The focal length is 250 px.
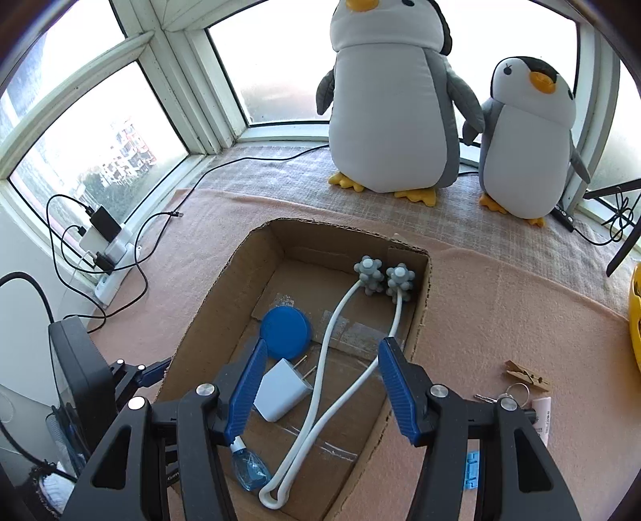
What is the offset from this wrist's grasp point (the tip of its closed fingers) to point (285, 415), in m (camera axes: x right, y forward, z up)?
(-0.033, 0.062, -0.083)

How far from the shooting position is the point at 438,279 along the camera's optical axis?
232 mm

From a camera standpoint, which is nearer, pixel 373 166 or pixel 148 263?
pixel 373 166

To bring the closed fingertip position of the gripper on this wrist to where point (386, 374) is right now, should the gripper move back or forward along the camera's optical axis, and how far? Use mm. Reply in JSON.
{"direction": "back", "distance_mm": 30}

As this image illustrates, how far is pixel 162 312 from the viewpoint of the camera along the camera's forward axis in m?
0.289

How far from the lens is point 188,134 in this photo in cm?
43.9

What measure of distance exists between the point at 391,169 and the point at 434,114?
0.293 ft

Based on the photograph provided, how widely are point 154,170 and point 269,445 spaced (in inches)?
22.37

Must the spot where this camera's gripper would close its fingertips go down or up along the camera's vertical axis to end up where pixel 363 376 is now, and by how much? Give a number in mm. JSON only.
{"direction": "down", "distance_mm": 35}

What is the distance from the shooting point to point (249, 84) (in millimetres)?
384

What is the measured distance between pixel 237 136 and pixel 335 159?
1.065ft

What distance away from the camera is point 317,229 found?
0.221 metres

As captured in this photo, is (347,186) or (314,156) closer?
(347,186)

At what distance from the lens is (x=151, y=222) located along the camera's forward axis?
416 millimetres

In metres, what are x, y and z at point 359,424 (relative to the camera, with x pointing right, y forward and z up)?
(0.031, 0.178, -0.120)

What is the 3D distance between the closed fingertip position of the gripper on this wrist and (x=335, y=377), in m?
0.088

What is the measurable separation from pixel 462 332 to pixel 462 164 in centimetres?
27.2

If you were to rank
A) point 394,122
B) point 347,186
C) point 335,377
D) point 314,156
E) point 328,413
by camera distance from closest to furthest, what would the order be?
point 328,413 < point 335,377 < point 394,122 < point 347,186 < point 314,156

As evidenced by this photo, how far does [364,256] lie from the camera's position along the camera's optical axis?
8.20 inches

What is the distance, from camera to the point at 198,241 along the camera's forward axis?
0.343 metres

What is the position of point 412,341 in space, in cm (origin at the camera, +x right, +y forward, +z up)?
(6.2, 15.8, -4.3)

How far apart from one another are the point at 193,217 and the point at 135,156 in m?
0.233

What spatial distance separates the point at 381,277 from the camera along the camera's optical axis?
7.97 inches

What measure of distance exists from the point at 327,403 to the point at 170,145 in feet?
1.967

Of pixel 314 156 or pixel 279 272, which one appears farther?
pixel 314 156

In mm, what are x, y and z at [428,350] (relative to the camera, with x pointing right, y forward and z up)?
(95, 200, -64)

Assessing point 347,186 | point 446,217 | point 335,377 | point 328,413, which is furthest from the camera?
point 347,186
